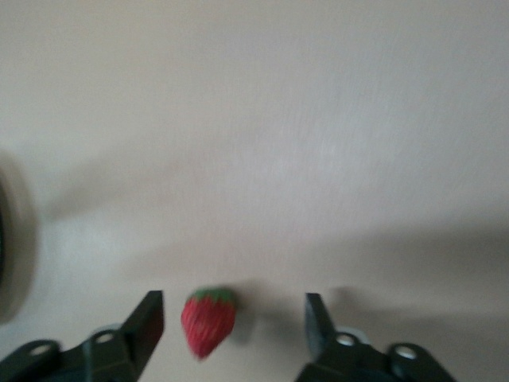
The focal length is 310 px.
Does the width of the strawberry exceed 0.9in? Yes or no?
Answer:
yes
How far does the strawberry lie from the point of view of this shot? A rough figure will do. Answer in a sentence.
Answer:
I'd estimate 7in.
